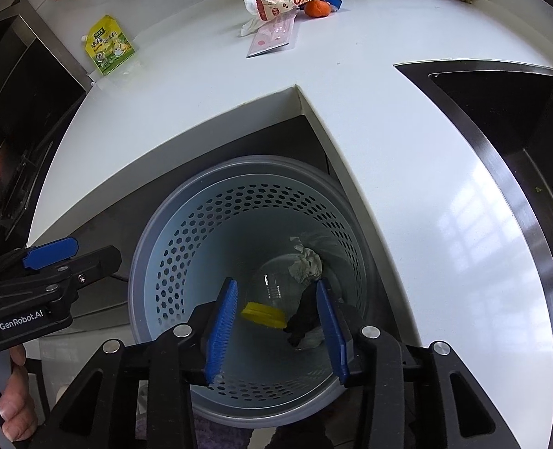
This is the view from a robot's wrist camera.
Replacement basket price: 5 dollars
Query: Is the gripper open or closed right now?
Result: Open
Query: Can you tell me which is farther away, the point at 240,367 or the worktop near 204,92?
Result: The point at 240,367.
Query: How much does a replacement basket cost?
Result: 5 dollars
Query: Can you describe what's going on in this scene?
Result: A black gripper with blue-tipped fingers hovers over a round grey basket with rows of holes in its side. Inside the basket are a few discarded-looking items, including something yellow, something clear and something dark. Around it is a glossy white counter with a small colourful packet and a few other items towards the back.
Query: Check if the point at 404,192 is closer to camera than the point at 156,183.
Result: Yes.
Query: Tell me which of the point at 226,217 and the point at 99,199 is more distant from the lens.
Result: The point at 226,217.
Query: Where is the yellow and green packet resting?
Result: On the white countertop
